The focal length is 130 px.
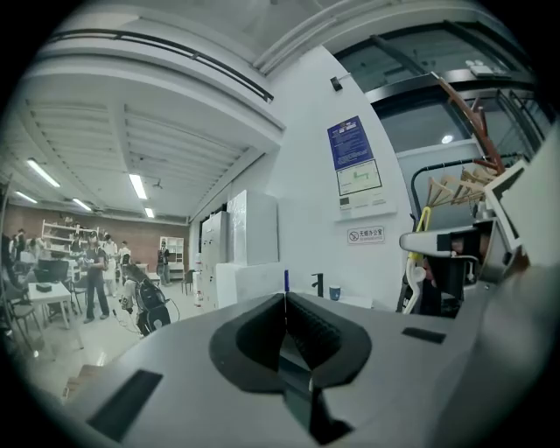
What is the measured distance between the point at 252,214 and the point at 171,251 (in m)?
4.960

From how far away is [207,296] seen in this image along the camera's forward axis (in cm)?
156.9

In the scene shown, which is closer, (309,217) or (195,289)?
(309,217)

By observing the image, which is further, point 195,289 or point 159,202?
point 159,202

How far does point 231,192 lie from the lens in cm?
235.9

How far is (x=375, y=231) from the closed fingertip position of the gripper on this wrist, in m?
0.883

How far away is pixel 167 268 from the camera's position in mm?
3856

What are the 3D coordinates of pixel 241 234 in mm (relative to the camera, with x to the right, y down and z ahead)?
(-353, 83, 1128)

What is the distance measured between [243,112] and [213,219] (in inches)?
50.54

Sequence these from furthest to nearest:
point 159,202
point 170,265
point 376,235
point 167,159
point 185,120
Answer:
1. point 170,265
2. point 159,202
3. point 167,159
4. point 185,120
5. point 376,235

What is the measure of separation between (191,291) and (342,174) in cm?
486.5

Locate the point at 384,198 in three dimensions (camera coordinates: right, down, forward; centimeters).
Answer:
(63.9, -17.1, 69.7)

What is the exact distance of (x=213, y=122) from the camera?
105.1 cm

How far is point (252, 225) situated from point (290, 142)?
41.85 inches

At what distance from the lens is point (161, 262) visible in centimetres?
373.3

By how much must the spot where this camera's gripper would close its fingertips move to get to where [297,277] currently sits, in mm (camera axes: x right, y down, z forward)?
(132, 414, 1018)

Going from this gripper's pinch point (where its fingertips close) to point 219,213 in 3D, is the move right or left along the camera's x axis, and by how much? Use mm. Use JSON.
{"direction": "left", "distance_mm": 719}

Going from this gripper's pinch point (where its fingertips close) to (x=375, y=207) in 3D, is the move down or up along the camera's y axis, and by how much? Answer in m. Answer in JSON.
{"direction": "up", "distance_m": 0.166}

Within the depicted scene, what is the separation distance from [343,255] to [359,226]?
239 mm

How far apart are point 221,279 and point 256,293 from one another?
35.9 centimetres

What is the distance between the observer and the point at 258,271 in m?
1.020

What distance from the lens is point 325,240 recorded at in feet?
3.302

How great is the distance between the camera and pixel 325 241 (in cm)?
99.9

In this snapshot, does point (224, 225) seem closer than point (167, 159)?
Yes

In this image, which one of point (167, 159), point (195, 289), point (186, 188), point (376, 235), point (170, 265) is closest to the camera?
point (376, 235)

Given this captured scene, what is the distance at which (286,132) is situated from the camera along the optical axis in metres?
1.465

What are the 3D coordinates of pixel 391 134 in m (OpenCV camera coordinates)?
(1.052, -0.880, 0.900)
